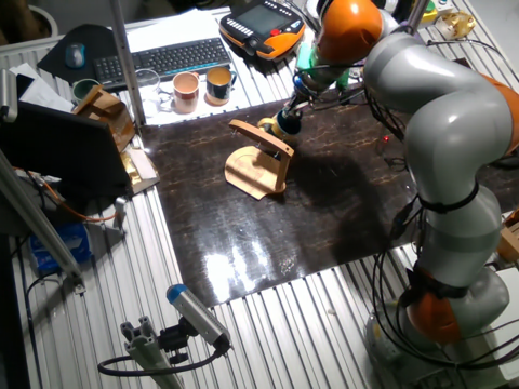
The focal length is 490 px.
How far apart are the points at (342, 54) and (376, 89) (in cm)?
18.3
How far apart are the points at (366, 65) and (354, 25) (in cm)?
11.2
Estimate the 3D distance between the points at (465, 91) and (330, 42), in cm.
36.7
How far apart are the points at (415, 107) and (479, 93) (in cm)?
14.2
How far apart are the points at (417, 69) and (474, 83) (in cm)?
10.4
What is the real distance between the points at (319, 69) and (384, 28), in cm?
17.8
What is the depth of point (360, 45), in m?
1.060
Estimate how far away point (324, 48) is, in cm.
111.0
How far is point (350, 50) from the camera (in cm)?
107.2
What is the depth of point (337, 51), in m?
1.086
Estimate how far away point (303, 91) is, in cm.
126.4
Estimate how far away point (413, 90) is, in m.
0.902
